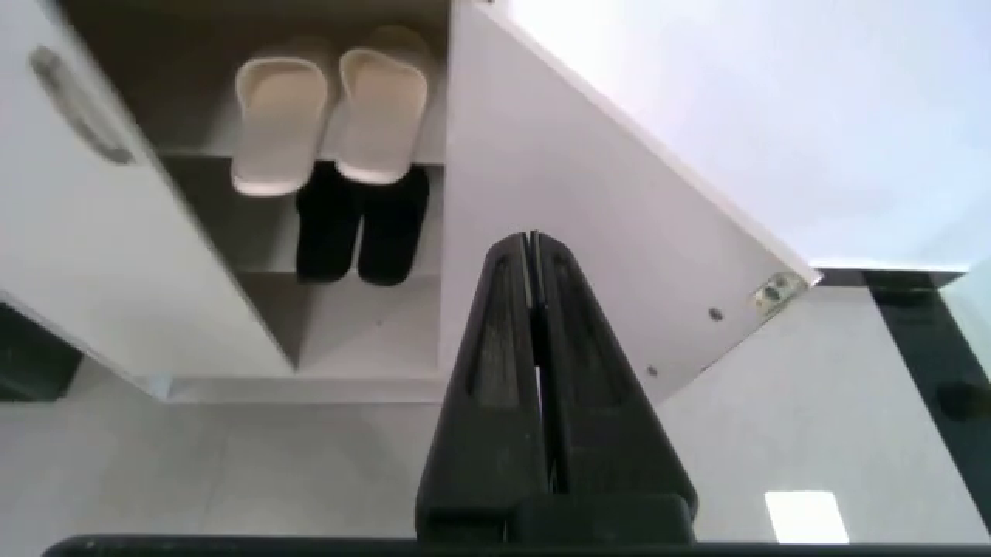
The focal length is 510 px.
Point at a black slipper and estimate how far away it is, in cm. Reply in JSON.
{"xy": [394, 203], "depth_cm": 80.3}
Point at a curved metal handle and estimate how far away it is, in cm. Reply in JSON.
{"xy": [47, 62], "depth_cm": 37.6}
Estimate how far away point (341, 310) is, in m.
1.04
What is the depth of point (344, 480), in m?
1.03
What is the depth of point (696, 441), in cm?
113.2
